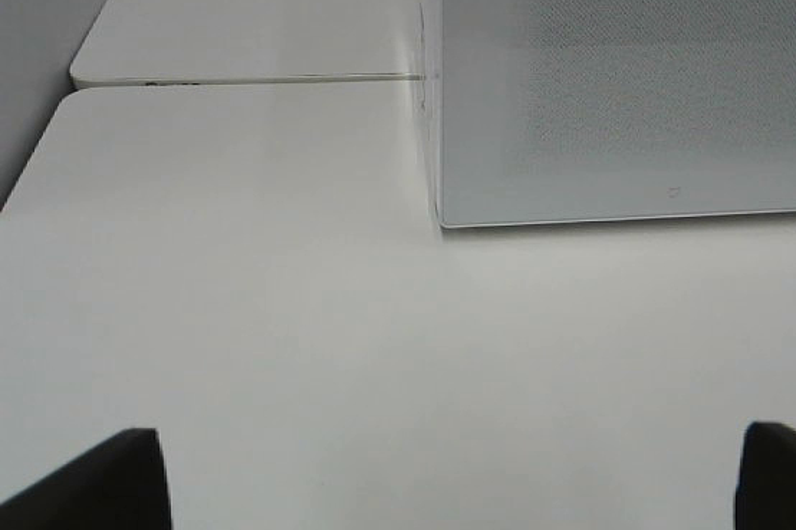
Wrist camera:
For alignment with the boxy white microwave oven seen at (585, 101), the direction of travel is right.
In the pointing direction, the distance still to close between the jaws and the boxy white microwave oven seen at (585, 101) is 34.3cm.
